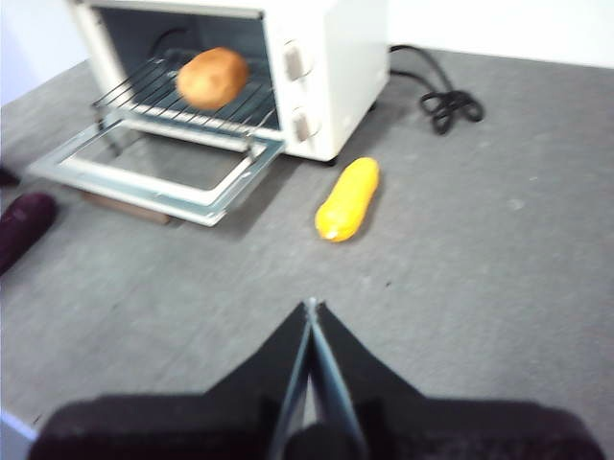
1. In the picture, is moving to the orange-brown potato from the centre a move towards or away from the left edge?
towards
2. Does the orange-brown potato lie within pixel columns width / 2 to width?
no
